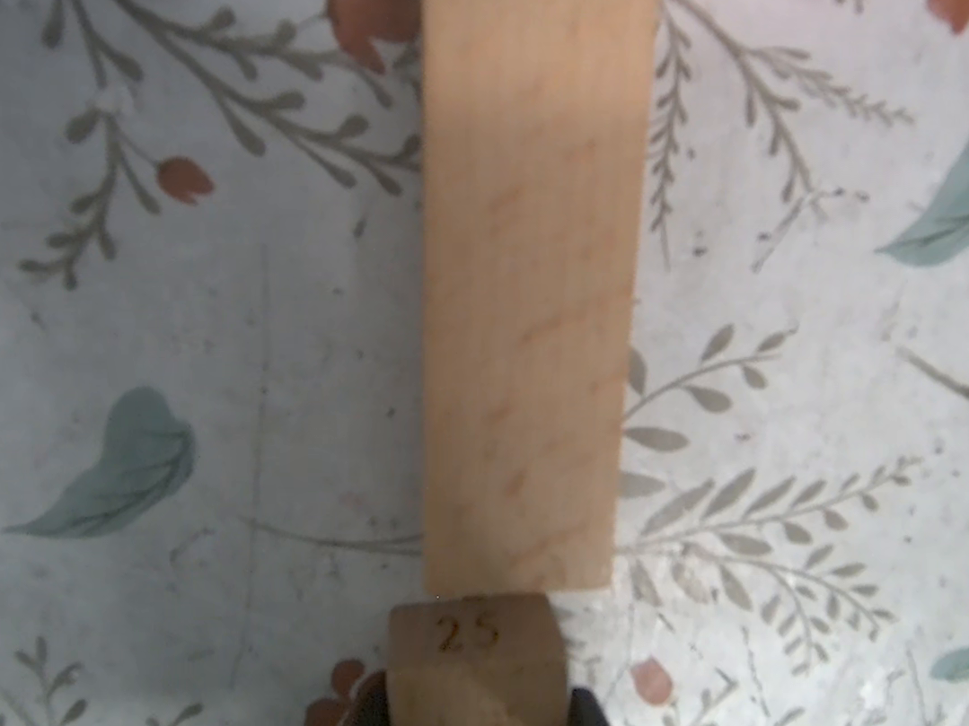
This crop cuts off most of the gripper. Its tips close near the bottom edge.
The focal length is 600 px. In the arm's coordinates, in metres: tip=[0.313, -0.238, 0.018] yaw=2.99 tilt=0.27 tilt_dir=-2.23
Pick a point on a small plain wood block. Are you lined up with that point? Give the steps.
Small plain wood block: at (472, 707)
Spot straight below the gripper: (479, 719)
Offset right in the image ≈ -0.002 m
Offset up in the image ≈ 0.016 m
Image right, in the arm's axes = (cos(yaw), sin(yaw)) = (cos(2.99), sin(2.99)) = (-0.989, 0.151)
Image up, in the arm's axes = (-sin(yaw), cos(yaw)) = (-0.151, -0.989)
Move = offset right × image right + offset up × image up = -0.002 × (-0.989, 0.151) + 0.016 × (-0.151, -0.989) = (0.000, -0.016) m
Target = tip + move = (0.313, -0.238) + (0.000, -0.016) = (0.313, -0.254) m
Length of the move = √(0.000² + (-0.016)²) = 0.016 m
Lined up (within 0.02 m)? 0.016 < 0.02, so yes
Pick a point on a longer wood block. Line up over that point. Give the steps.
Longer wood block: at (527, 241)
Spot straight below the gripper: (479, 719)
Offset right in the image ≈ 0.005 m
Offset up in the image ≈ 0.069 m
Image right, in the arm's axes = (cos(yaw), sin(yaw)) = (cos(2.99), sin(2.99)) = (-0.989, 0.151)
Image up, in the arm's axes = (-sin(yaw), cos(yaw)) = (-0.151, -0.989)
Move = offset right × image right + offset up × image up = 0.005 × (-0.989, 0.151) + 0.069 × (-0.151, -0.989) = (-0.015, -0.067) m
Target = tip + move = (0.313, -0.238) + (-0.015, -0.067) = (0.298, -0.305) m
Length of the move = √((-0.015)² + (-0.067)²) = 0.069 m
Lined up to begin with (within 0.02 m)? 0.069 ≥ 0.02, so no
